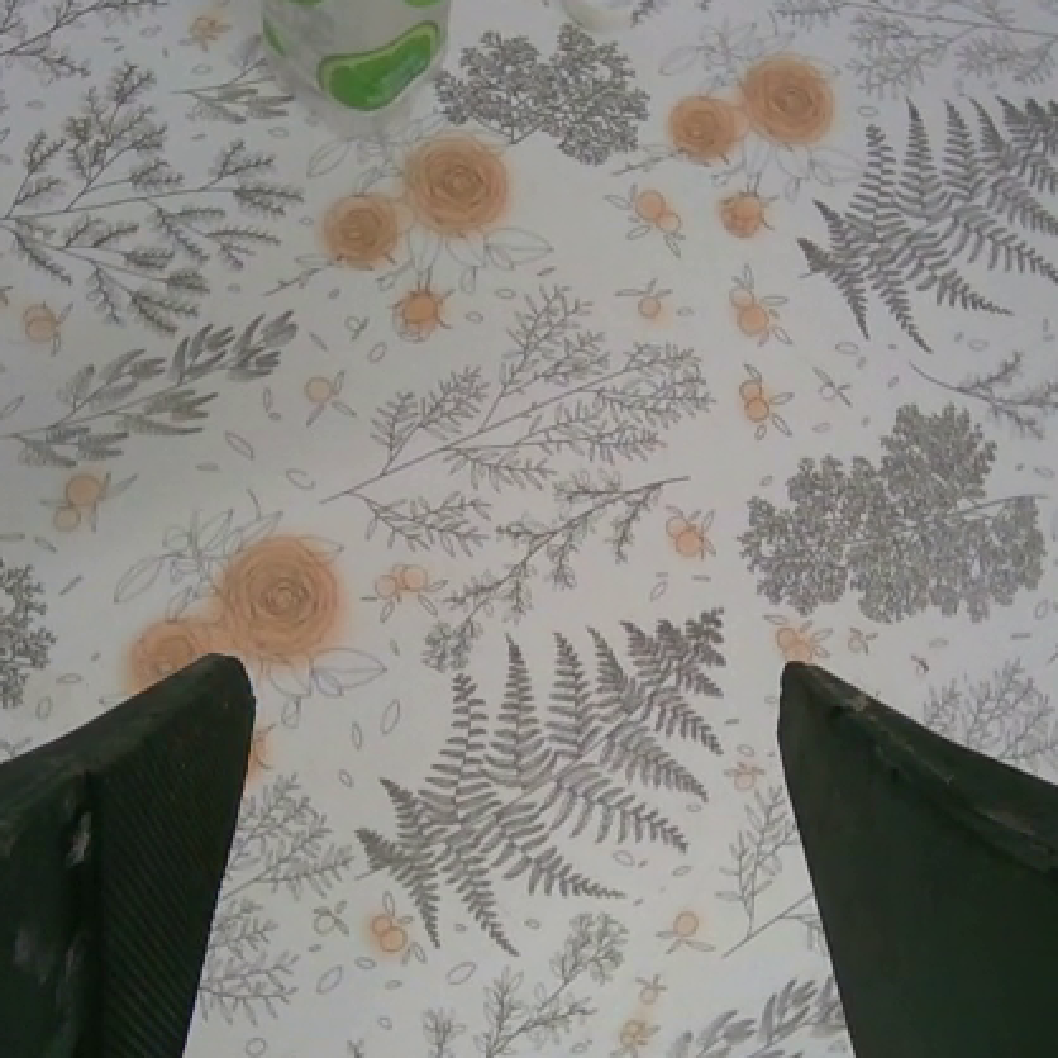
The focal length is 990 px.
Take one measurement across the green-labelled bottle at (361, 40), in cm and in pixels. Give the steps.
Physical span: about 6.4 cm
Edges: (264, 40), (446, 40)
Span in the image = 446 - 264 = 182 px
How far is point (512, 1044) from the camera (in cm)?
34.6
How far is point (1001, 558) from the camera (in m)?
0.401
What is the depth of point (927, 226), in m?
0.415
